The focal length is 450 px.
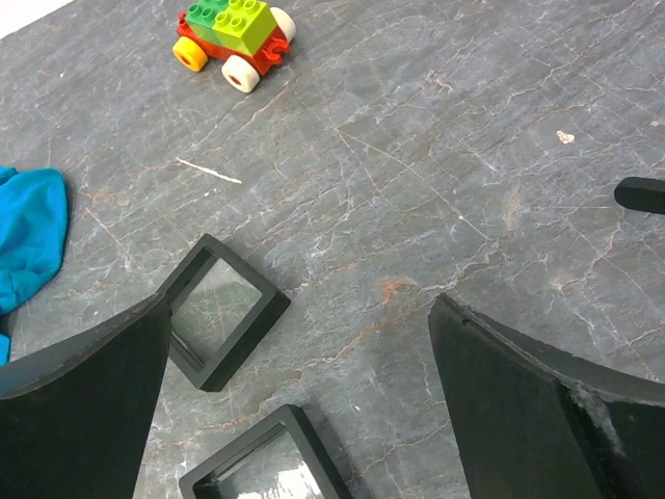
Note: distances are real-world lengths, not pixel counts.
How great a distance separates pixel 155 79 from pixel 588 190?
34.8 cm

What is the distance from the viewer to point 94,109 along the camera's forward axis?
40.1cm

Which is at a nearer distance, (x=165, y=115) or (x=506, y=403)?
(x=506, y=403)

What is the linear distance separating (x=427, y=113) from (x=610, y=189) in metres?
0.110

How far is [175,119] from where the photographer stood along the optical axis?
360 mm

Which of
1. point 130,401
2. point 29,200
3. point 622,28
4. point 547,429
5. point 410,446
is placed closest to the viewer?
point 547,429

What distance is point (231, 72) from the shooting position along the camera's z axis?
326 mm

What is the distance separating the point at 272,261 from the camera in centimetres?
27.7

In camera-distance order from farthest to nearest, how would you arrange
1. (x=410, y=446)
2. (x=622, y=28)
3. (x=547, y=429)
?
(x=622, y=28)
(x=410, y=446)
(x=547, y=429)

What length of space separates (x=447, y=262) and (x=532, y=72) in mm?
129

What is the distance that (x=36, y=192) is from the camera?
348 mm

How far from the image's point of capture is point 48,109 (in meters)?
0.427

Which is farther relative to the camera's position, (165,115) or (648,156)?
(165,115)

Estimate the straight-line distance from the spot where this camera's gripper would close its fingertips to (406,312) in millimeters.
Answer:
104

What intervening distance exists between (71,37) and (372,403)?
49.4cm

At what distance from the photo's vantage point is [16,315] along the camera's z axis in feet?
1.084

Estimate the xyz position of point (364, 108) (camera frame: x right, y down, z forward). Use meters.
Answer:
(0.021, -0.094, 0.302)

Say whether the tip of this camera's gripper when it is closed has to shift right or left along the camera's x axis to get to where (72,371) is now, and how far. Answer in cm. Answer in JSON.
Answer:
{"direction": "left", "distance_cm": 3.9}

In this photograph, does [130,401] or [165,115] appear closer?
[130,401]

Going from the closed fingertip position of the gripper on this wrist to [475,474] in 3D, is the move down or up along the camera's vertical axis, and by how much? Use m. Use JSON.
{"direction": "down", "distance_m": 0.039}

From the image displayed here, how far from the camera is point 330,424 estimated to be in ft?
0.750

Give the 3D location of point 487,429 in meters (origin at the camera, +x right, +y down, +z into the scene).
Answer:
(0.035, 0.041, 0.105)

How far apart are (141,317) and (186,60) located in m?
0.312

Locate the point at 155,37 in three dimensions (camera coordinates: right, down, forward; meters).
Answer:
(-0.168, -0.201, 0.415)

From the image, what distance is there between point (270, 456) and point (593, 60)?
28.3cm

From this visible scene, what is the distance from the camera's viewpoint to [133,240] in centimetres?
32.1

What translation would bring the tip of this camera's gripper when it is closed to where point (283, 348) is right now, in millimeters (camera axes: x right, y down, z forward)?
(-17, 39, 103)
